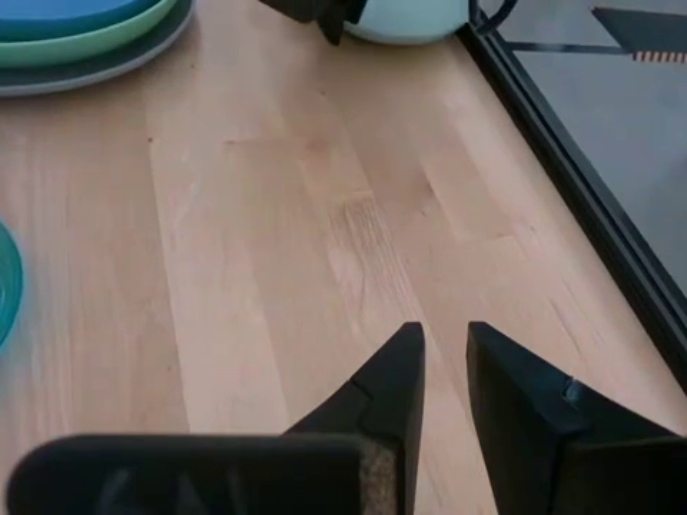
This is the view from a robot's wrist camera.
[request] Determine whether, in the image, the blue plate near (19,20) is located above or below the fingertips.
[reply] above
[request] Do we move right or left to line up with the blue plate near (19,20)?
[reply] left
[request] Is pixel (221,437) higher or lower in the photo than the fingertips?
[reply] lower
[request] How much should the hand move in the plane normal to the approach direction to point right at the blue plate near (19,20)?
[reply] 9.5 in to the left and 3.7 in up
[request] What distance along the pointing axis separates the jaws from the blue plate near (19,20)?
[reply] 8.5 in
